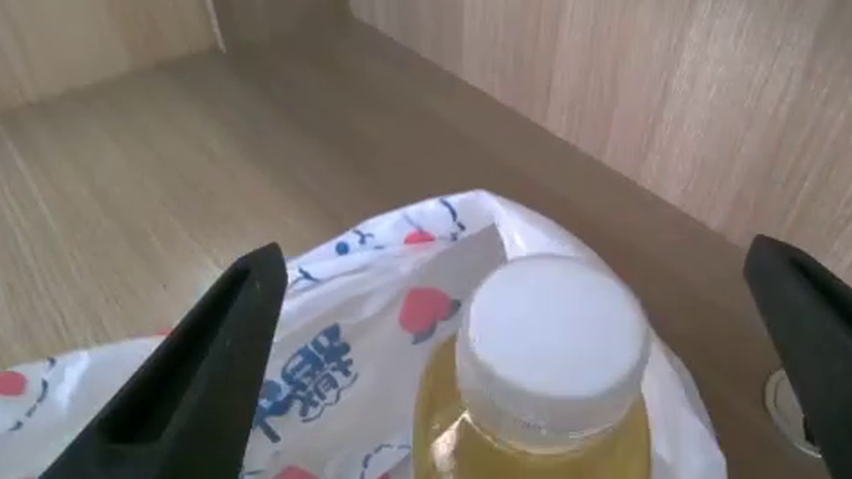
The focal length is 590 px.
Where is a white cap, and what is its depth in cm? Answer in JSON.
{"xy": [553, 328], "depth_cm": 11.9}
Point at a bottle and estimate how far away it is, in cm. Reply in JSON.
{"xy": [530, 418], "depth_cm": 11.3}
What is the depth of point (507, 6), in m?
0.460
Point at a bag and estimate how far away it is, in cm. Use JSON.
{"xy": [382, 283], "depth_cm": 25.4}
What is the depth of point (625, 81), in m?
0.410
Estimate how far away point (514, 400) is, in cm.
11.2
